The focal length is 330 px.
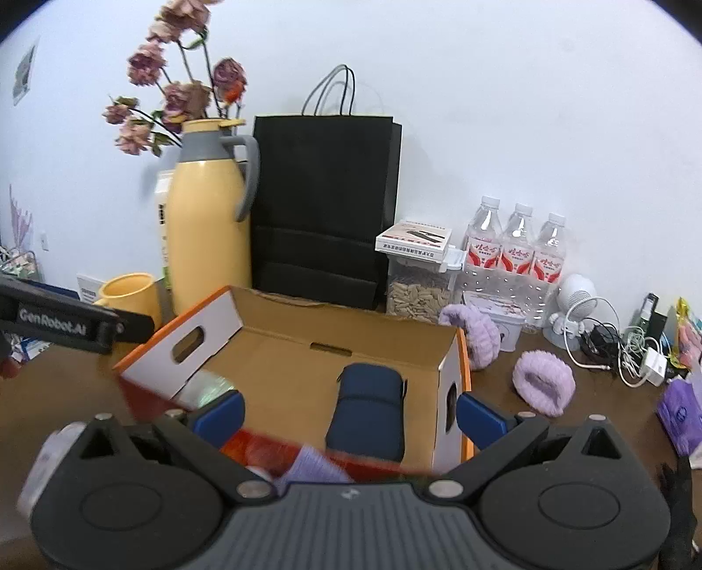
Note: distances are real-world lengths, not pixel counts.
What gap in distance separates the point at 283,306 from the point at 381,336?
141mm

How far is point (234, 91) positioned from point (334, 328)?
365 mm

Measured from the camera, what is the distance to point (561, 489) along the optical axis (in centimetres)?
4.8

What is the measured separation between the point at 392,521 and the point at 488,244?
541mm

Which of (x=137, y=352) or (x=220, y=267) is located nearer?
(x=137, y=352)

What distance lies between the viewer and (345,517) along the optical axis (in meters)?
0.05

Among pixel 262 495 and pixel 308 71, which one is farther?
pixel 308 71

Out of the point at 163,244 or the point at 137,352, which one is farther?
the point at 163,244

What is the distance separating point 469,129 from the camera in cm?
47.9

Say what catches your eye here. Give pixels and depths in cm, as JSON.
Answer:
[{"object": "dark navy zippered case", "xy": [368, 412], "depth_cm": 30.6}]

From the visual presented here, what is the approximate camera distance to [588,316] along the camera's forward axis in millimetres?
520

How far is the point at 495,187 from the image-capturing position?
512 millimetres

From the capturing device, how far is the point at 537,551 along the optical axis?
3.5cm

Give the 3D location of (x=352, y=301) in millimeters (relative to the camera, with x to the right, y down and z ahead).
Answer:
(2, -24, 552)

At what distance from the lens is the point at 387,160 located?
43.5 centimetres

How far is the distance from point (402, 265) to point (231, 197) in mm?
277

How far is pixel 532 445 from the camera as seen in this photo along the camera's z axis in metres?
0.07

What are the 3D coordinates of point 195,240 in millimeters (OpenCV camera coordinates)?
(-228, -111, 426)
